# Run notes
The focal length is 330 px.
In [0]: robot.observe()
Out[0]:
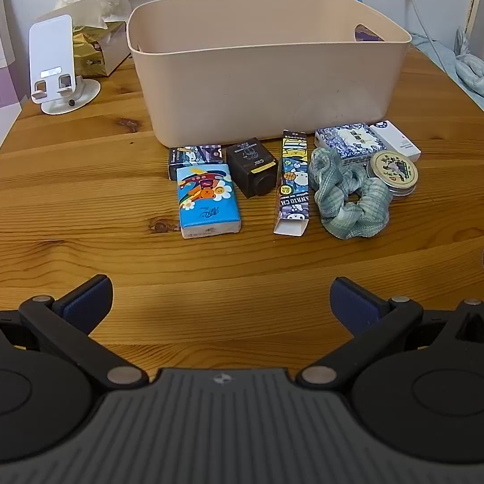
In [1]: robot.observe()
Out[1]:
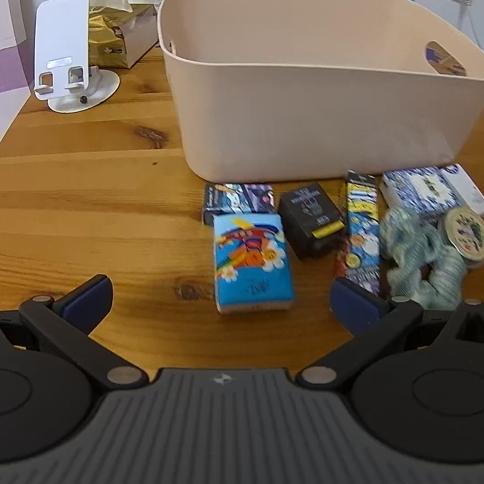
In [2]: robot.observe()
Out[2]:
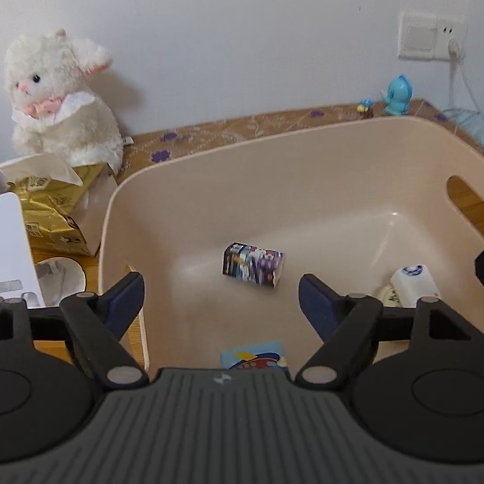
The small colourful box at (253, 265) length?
around 5.3cm
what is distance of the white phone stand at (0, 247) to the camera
23.9cm from the camera.
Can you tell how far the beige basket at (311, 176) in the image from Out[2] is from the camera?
Roughly 29.2cm.
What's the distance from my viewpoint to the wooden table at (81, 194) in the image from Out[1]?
Its depth is about 27.0cm.
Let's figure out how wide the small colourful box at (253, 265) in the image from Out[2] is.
3.1cm, roughly.
